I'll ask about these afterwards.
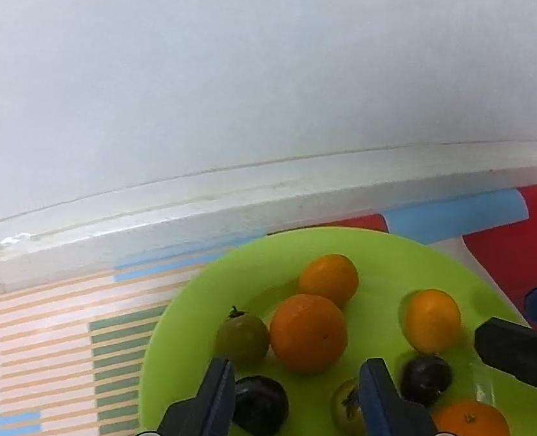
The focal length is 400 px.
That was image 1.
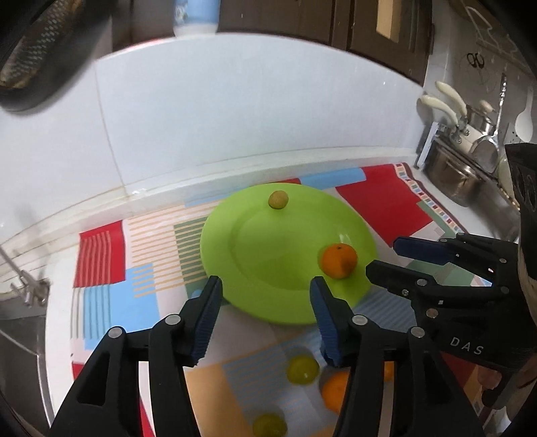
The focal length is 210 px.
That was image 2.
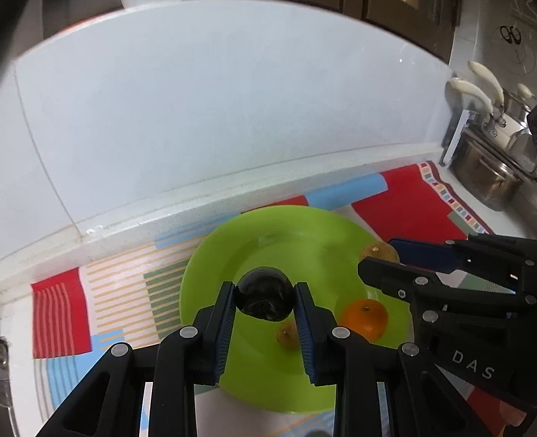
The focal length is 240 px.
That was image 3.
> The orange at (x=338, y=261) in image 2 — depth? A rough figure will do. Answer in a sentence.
Relative to the camera, the orange at (x=338, y=261) in image 2 sits at a depth of 8 in.
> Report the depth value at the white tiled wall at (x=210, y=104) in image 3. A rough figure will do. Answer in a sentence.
The depth of the white tiled wall at (x=210, y=104) in image 3 is 7 in.
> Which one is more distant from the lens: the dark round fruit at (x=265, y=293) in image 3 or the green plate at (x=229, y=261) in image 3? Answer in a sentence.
Measured from the camera, the farther of the dark round fruit at (x=265, y=293) in image 3 and the green plate at (x=229, y=261) in image 3 is the green plate.
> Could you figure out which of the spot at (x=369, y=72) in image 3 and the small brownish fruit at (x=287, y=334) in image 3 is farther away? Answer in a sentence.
Of the spot at (x=369, y=72) in image 3 and the small brownish fruit at (x=287, y=334) in image 3, the camera is farther from the spot at (x=369, y=72) in image 3.
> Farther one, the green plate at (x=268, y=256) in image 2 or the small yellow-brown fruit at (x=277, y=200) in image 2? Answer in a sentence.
Given the green plate at (x=268, y=256) in image 2 and the small yellow-brown fruit at (x=277, y=200) in image 2, the farther one from the lens is the small yellow-brown fruit.
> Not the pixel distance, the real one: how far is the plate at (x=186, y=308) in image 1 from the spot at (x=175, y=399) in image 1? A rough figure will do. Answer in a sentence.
The actual distance between the plate at (x=186, y=308) in image 1 and the spot at (x=175, y=399) in image 1 is close to 2 in.
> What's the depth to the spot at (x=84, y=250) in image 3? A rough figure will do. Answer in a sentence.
The spot at (x=84, y=250) in image 3 appears at a camera distance of 8 in.
